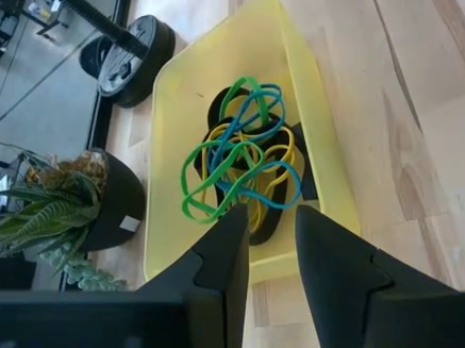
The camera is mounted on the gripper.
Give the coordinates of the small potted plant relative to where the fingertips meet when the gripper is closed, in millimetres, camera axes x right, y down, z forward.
(-144, 9, 174)
